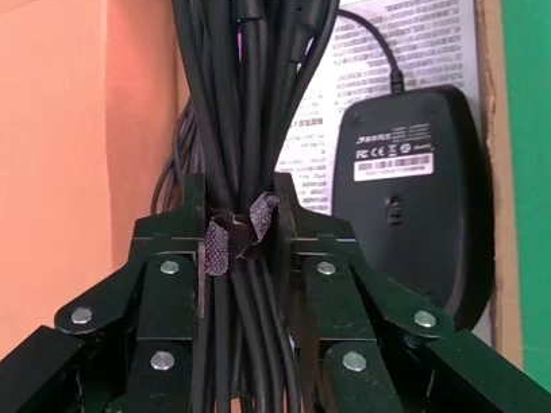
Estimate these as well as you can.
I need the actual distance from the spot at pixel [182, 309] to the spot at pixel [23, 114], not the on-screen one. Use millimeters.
254 mm
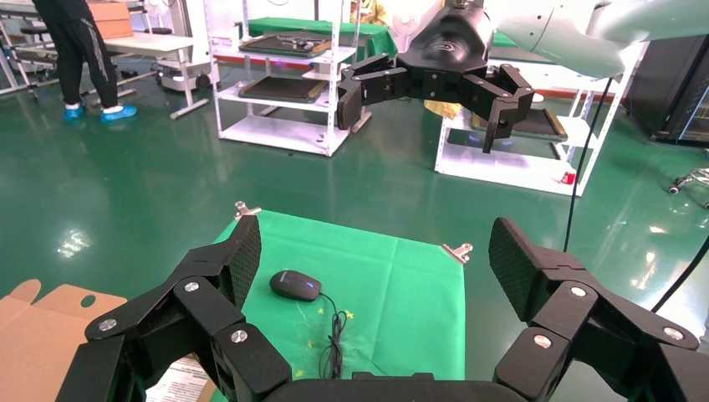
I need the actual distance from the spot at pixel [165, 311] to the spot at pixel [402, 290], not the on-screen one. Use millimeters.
702 mm
